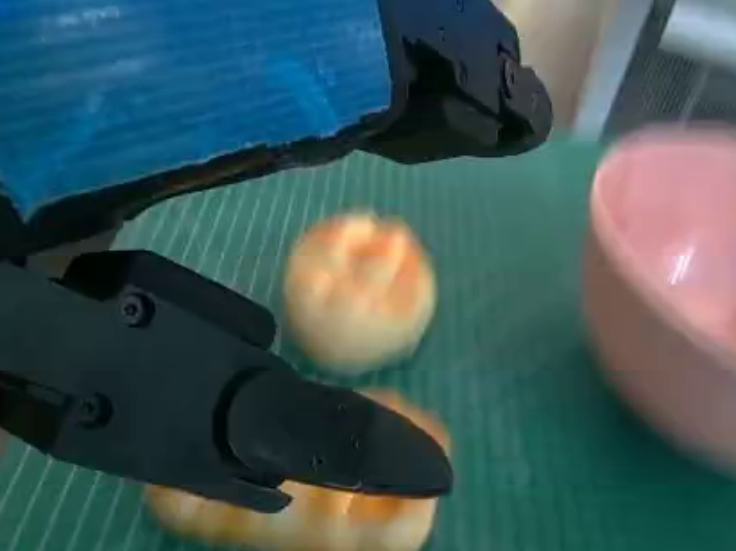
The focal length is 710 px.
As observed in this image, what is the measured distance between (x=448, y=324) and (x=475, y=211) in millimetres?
106

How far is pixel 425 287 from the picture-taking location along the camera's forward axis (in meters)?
0.33

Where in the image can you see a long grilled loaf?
(307, 521)

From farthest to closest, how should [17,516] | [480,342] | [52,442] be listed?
[480,342] → [17,516] → [52,442]

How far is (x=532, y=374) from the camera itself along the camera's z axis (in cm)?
34.1

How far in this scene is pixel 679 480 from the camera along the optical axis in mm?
304

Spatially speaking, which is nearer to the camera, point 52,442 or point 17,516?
point 52,442

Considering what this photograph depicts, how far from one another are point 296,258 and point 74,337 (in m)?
0.24

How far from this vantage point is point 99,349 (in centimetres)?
8.2

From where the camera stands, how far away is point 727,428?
257mm

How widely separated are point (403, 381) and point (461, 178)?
0.19 m

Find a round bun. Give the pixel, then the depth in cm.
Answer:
(359, 288), 31.4 cm

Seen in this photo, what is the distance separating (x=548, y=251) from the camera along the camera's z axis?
420mm

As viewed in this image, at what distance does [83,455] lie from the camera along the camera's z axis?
3.13 inches

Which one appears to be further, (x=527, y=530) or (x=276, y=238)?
(x=276, y=238)

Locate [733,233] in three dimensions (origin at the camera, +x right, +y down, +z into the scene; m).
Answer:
(0.209, -0.024, 0.392)

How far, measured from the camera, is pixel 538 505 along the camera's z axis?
0.934 feet

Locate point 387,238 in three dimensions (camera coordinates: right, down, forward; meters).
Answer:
(0.010, -0.017, 0.331)

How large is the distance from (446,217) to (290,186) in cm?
9.6
